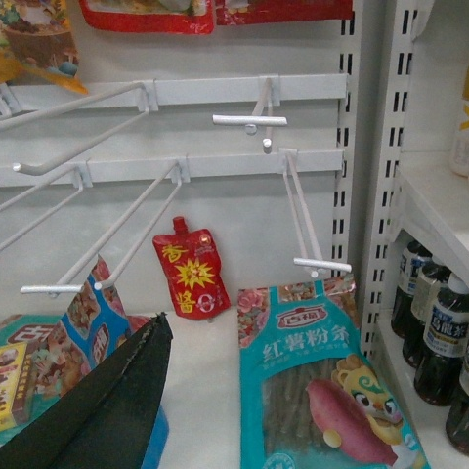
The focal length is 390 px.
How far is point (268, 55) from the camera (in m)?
0.485
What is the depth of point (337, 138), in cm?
57.0
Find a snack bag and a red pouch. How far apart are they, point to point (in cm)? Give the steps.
Snack bag: pixel (180, 17), depth ≈ 42.9 cm
Red pouch: pixel (189, 256), depth ≈ 61.5 cm
Offset in the image plane ≈ 27.3 cm
Depth offset = 61.5 - 42.9 = 18.6 cm
Straight-line distance = sqrt(offset in the image plane^2 + depth offset^2) = sqrt(27.3^2 + 18.6^2) = 33.0 cm
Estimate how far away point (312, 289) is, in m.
0.660
